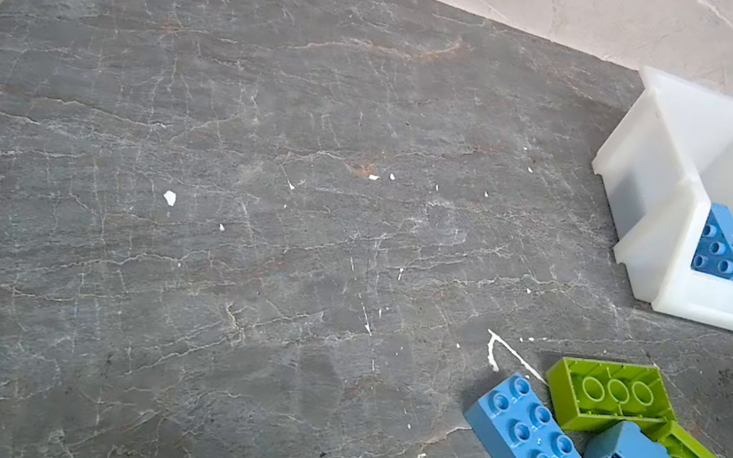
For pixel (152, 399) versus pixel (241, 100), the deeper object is pixel (241, 100).
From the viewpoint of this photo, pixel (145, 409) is 8.5 inches away.
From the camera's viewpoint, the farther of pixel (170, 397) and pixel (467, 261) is pixel (467, 261).
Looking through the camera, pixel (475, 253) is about 12.7 inches away.
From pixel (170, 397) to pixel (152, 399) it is 0.3 inches.
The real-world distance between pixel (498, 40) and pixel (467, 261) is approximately 11.3 inches.
